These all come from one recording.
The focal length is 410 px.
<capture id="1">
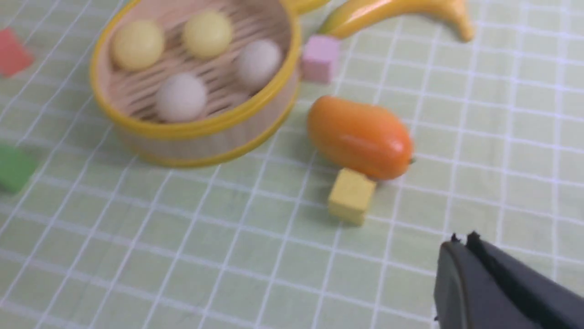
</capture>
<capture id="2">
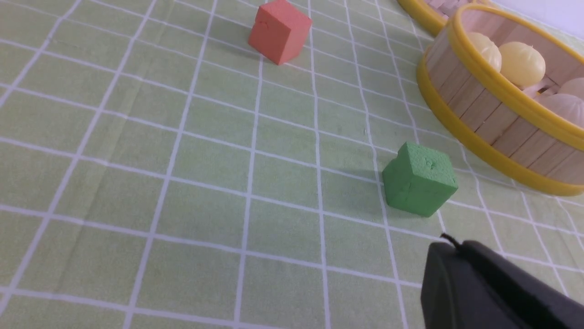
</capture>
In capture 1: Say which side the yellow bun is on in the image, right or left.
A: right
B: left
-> B
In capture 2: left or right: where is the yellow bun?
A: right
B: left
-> A
